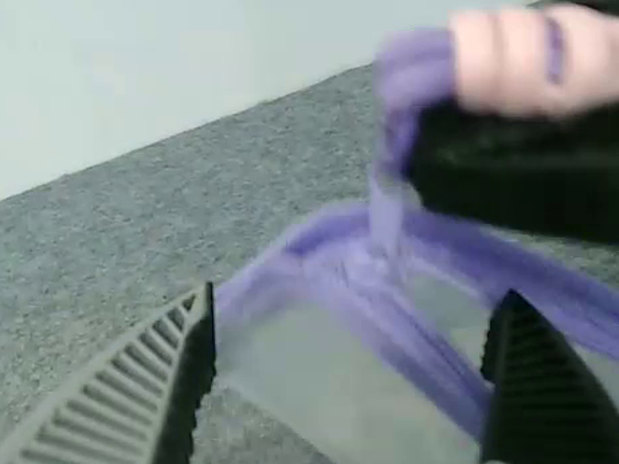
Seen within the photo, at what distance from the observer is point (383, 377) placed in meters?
0.34

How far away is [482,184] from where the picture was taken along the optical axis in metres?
0.10

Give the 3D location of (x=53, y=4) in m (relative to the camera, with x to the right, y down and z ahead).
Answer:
(-0.204, -0.182, 0.464)

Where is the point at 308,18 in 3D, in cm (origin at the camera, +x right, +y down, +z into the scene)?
(-0.1, -21.2, 59.7)

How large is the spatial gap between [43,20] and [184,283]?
24.9 centimetres

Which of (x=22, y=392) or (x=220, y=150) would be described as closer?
(x=22, y=392)

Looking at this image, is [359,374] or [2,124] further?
[2,124]

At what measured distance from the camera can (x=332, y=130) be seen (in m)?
0.53

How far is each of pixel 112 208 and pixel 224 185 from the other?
0.09 meters

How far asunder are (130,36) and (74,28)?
0.05 m

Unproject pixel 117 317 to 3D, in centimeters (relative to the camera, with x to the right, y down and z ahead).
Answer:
(-12.5, 5.6, 39.1)

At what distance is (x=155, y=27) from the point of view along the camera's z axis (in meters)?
0.52

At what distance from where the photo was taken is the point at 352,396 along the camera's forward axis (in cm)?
33.6

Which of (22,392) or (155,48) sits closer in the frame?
(22,392)

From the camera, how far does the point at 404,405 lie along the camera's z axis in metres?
0.33

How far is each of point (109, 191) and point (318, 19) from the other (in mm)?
279

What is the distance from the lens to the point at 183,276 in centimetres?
41.6

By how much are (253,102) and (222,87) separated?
0.129 ft

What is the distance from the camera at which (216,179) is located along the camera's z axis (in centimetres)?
48.9

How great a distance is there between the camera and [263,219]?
0.46m

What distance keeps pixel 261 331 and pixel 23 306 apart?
16.5 centimetres
